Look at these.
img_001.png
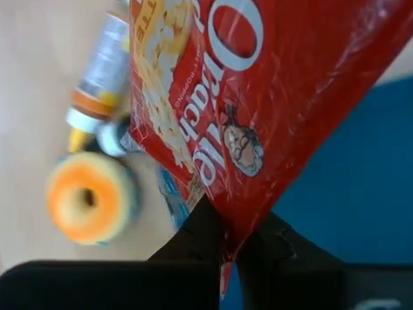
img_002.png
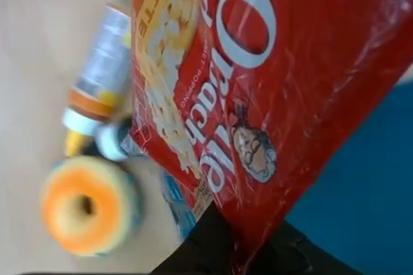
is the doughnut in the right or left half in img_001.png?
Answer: Left.
